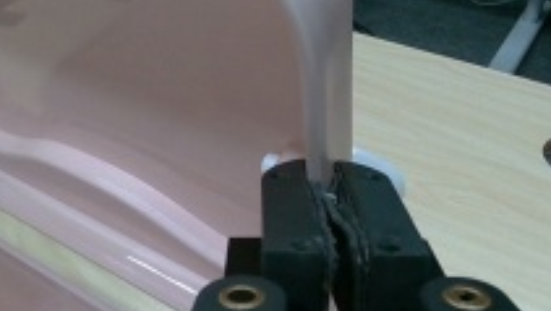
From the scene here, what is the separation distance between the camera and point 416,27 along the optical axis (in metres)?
1.757

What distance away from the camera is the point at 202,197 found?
192 mm

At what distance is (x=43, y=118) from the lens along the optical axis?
0.219 metres

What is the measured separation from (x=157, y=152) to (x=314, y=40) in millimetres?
118

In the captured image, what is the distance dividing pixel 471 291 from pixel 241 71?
88 millimetres

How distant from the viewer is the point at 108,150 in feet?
0.685

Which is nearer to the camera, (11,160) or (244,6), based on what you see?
(244,6)

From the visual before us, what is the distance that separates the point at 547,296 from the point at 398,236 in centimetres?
31.6

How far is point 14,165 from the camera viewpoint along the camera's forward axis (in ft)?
0.765

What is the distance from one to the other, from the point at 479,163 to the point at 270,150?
1.036 feet

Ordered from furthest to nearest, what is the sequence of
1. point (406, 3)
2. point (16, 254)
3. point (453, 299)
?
1. point (406, 3)
2. point (16, 254)
3. point (453, 299)

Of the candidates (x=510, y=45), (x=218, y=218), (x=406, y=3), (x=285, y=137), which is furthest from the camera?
(x=406, y=3)

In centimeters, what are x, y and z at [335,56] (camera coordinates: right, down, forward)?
(1.0, -1.6, 9.3)

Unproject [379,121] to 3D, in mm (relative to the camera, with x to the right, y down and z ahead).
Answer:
(87, -28, 476)

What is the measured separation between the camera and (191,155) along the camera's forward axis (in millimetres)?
184

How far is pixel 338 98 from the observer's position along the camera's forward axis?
97mm

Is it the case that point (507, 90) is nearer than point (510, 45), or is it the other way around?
point (507, 90)

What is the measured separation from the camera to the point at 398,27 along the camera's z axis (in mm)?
1761

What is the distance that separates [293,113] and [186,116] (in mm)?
48

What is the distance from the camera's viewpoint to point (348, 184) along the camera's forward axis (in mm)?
98

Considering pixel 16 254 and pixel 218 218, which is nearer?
pixel 218 218

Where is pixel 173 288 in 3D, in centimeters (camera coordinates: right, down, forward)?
(-3.8, 5.0, 20.9)
